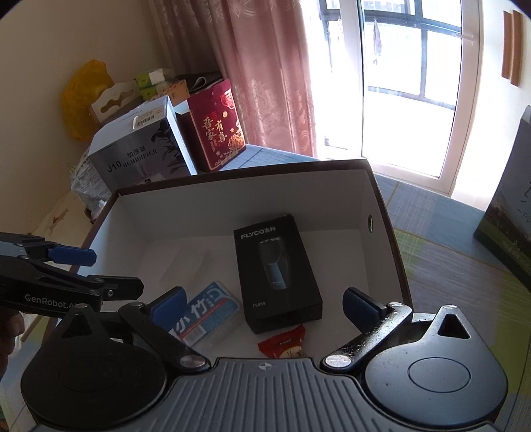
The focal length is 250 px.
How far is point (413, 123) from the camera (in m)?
1.145
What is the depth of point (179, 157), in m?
0.339
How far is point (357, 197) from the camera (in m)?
0.284
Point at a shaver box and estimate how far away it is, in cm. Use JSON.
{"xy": [281, 294], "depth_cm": 24.6}
